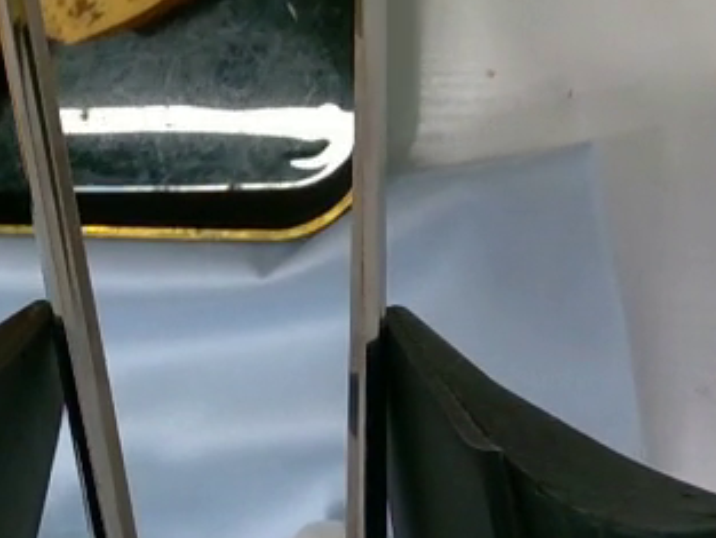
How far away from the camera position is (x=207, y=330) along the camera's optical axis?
246 millimetres

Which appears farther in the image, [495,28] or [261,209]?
[261,209]

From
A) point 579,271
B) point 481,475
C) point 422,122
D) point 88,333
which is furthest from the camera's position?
point 422,122

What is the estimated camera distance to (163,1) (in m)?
0.223

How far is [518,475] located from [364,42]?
0.565 ft

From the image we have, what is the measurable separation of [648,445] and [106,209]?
6.41 inches

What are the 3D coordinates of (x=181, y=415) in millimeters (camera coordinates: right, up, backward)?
(-51, -42, -260)

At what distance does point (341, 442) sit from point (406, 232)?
0.206 feet

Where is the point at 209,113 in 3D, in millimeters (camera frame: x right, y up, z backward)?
(-42, 44, -250)

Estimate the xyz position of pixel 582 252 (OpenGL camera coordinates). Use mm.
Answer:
(51, 4, -214)

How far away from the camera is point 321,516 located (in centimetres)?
25.5

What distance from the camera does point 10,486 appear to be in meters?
0.114

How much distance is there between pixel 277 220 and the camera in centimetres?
24.5

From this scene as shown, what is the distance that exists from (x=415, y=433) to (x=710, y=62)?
0.149 metres

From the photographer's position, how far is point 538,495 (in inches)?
2.93

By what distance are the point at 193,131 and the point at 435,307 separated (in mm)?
86

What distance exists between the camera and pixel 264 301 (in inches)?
9.28

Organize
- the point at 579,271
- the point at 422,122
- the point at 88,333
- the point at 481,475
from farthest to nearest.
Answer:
the point at 422,122
the point at 579,271
the point at 88,333
the point at 481,475

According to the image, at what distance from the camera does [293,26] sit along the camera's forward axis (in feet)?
0.785

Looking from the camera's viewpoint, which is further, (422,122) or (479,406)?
(422,122)

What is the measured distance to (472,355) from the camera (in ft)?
0.752

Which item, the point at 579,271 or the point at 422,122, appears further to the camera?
the point at 422,122

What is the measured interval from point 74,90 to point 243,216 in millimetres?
65
